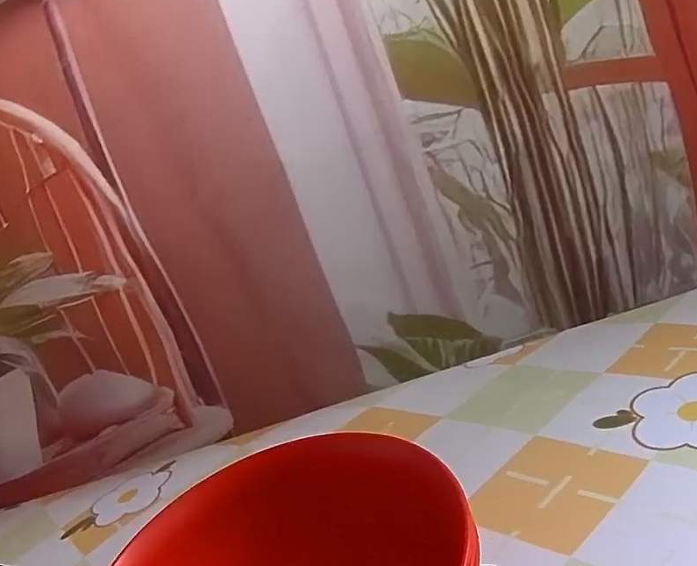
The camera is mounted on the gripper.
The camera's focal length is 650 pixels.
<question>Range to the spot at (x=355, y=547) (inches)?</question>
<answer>Roughly 6.9 inches.</answer>
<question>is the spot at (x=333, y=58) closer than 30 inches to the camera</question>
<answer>Yes</answer>
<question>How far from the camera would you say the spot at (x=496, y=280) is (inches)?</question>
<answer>19.1 inches from the camera.</answer>
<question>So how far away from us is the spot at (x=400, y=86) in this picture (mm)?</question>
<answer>The depth is 448 millimeters.</answer>
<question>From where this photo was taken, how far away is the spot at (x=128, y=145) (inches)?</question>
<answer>Looks like 17.5 inches.</answer>
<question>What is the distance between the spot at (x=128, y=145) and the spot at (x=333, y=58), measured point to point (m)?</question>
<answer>About 0.153 meters, straight-line.</answer>
